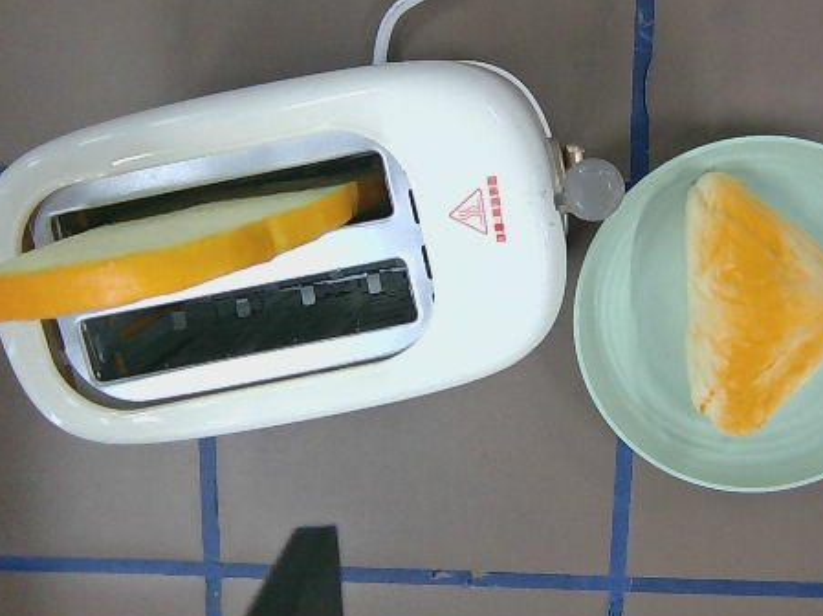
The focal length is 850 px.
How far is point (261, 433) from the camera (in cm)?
49.5
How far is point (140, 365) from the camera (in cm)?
33.8
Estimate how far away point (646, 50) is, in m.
0.46
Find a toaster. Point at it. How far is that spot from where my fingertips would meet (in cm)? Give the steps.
Where the fingertips would meet: at (593, 544), depth ≈ 16.0 cm
Toaster: at (426, 296), depth ≈ 32.4 cm
Forward = object depth - fingertip depth = 32.4 - 16.0 = 16.4 cm
Right of the fingertips ≈ -5.3 cm
Down from the fingertips ≈ -3.3 cm
Total distance = √(forward² + right² + down²) = √(16.4² + (-5.3)² + (-3.3)²) = 17.5 cm
